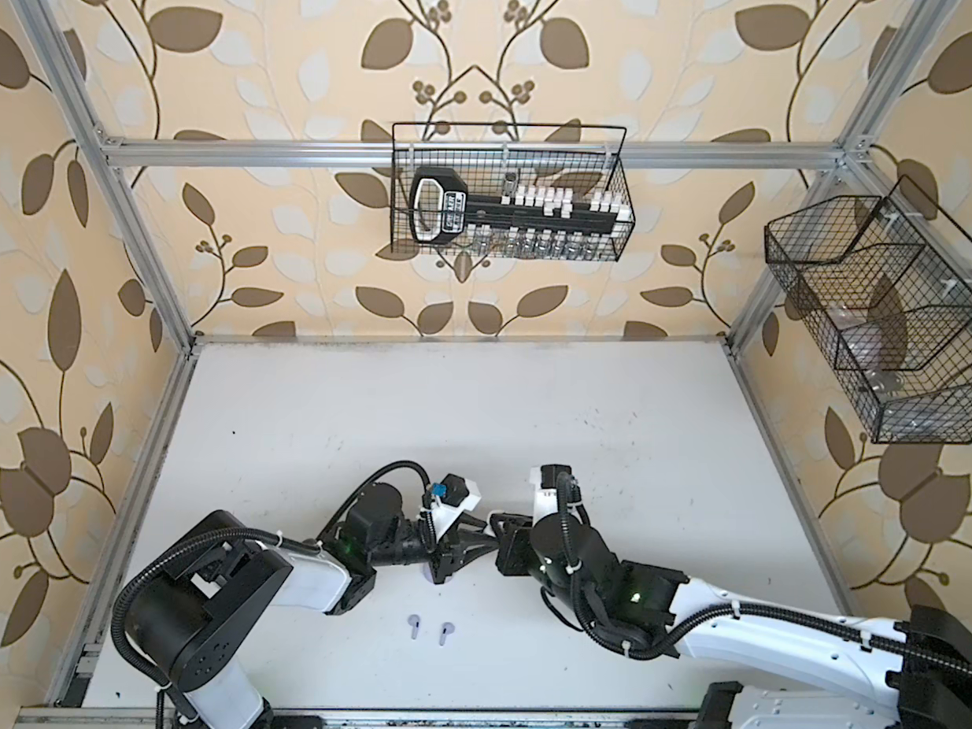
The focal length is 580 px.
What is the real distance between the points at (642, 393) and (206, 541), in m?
0.908
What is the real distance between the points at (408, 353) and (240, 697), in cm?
75.5
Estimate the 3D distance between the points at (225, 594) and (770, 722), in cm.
55.8
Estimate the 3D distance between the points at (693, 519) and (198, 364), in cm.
98.6
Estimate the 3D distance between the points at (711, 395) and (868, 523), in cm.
33.1
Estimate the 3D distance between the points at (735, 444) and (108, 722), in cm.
109.5
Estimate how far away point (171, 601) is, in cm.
48.0
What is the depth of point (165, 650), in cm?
45.7
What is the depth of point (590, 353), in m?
1.220
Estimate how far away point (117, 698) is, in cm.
80.0
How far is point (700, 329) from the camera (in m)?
1.241
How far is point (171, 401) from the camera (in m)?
1.190
